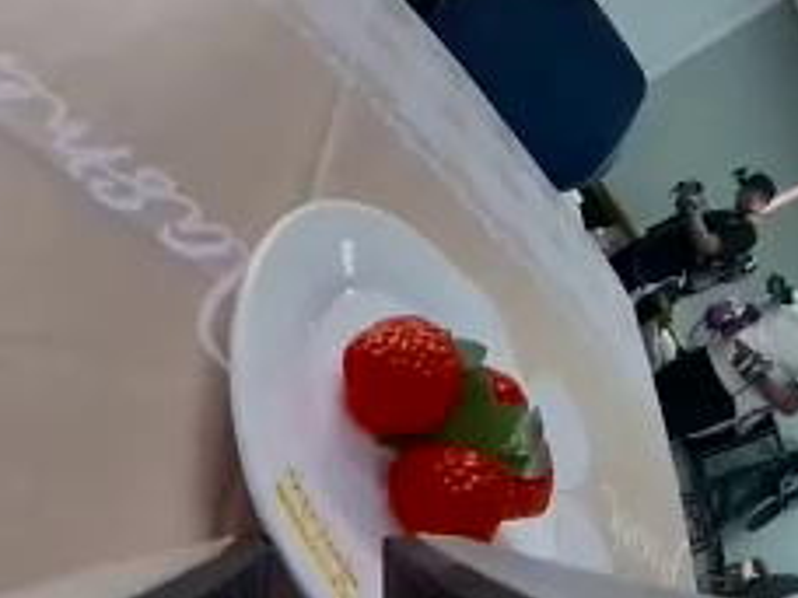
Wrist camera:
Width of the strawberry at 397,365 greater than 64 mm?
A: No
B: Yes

A

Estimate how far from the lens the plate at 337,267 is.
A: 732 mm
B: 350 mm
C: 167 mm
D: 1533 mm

C

